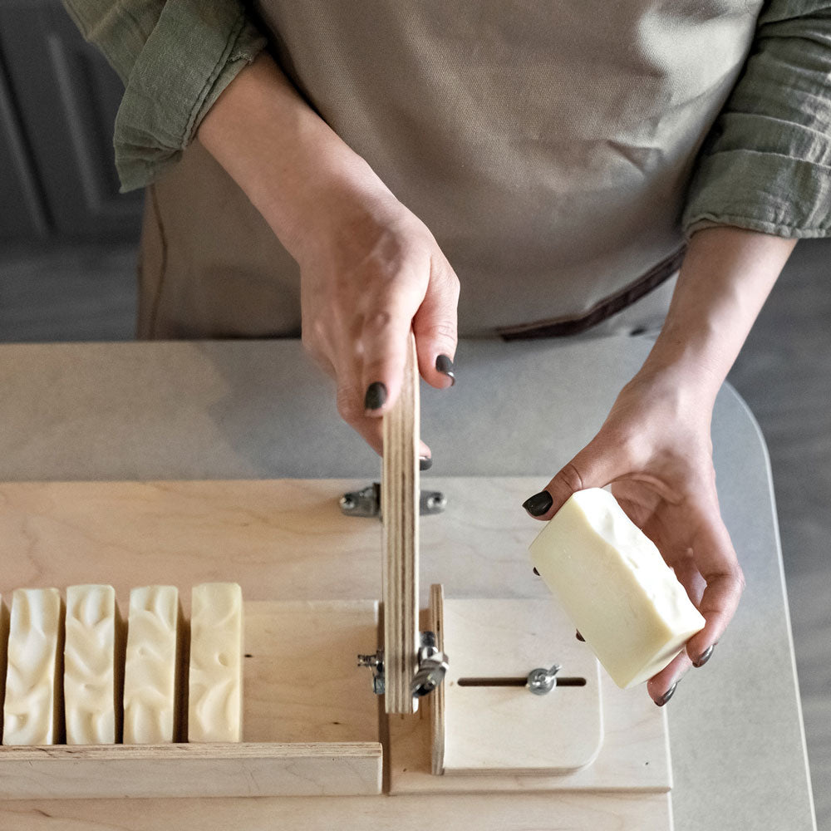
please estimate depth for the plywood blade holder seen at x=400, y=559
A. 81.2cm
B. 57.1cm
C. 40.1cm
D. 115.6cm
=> B
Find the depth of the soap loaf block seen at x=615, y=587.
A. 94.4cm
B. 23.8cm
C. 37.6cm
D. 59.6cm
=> D
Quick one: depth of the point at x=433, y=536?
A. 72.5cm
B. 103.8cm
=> A
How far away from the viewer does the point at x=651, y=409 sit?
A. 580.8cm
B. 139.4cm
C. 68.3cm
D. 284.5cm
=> C
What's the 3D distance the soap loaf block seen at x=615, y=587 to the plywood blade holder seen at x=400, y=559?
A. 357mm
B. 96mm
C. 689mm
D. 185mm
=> B
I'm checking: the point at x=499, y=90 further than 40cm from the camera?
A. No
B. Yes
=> B
